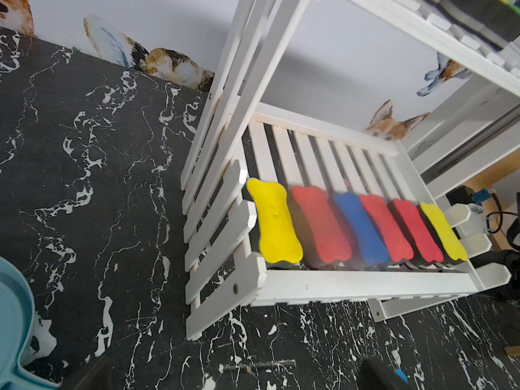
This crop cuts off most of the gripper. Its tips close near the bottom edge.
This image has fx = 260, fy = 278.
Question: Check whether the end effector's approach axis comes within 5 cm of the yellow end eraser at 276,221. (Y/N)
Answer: Y

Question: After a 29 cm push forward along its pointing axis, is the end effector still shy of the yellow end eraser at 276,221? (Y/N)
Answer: N

